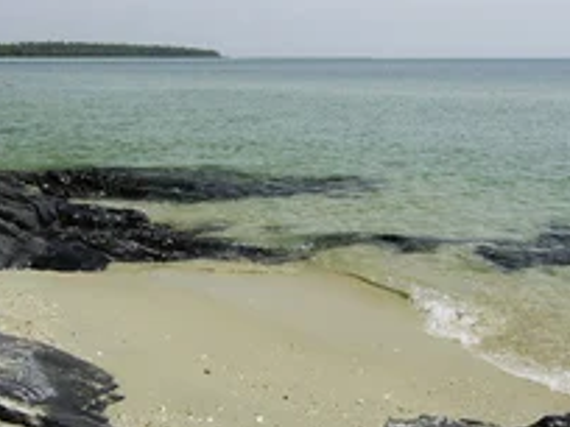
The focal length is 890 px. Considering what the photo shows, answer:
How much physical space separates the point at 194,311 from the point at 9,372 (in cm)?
438

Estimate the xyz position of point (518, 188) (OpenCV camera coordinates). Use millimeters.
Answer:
(6561, -723, 25443)

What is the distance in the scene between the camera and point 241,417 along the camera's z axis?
28.6 feet

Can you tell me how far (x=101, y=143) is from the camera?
3660cm

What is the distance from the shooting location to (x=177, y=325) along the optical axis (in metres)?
11.9

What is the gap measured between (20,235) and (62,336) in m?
5.93

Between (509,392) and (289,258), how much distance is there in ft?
23.8

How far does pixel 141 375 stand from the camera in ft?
31.5

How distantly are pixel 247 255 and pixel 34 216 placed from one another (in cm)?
443

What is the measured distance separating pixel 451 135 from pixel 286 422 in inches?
1357

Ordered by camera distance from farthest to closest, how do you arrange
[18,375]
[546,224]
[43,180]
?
[43,180] → [546,224] → [18,375]

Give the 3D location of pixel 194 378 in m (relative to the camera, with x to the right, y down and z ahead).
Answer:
(-1.00, 1.79, 9.71)

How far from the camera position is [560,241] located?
18.6 meters

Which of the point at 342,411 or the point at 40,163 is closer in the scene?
the point at 342,411

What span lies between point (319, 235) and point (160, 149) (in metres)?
16.9

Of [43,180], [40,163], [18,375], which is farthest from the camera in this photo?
[40,163]

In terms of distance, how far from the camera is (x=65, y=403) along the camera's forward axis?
27.5ft

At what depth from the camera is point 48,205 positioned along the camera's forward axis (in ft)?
61.5

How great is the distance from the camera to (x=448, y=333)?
12.7 metres

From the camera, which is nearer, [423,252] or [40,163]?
[423,252]

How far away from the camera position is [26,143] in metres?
36.3

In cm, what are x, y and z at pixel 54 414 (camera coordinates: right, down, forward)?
(-208, 181, 799)
